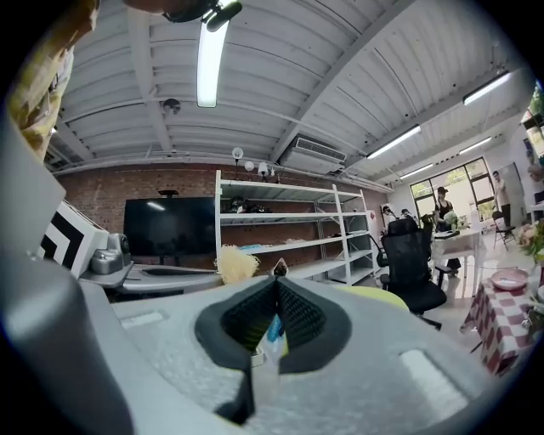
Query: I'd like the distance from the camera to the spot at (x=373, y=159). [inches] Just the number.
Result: 111.9
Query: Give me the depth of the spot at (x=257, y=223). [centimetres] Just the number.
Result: 215.9
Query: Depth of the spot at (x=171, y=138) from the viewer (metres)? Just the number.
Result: 1.661
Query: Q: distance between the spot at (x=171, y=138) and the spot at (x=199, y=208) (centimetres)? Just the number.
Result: 147.9
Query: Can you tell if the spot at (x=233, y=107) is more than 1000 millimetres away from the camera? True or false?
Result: true
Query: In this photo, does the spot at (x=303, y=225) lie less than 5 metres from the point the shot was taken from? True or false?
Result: true
